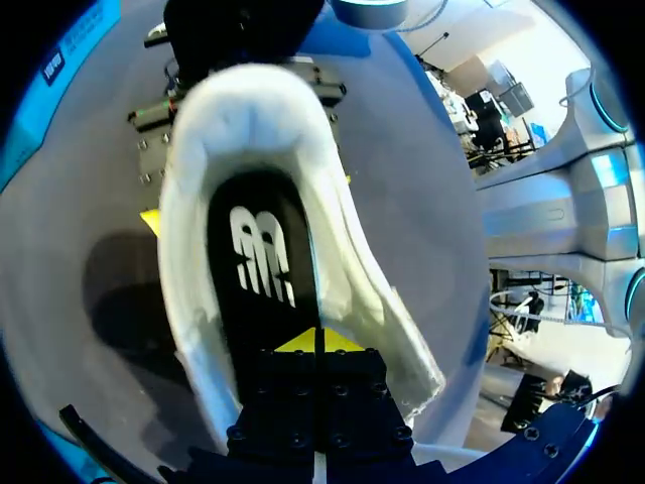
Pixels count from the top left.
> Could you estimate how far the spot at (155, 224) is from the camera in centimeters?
8.5
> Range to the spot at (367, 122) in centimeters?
20.3
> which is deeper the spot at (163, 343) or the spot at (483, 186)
spot at (483, 186)
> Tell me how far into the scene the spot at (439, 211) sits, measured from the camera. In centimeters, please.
23.4
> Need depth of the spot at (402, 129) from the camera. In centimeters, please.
22.4
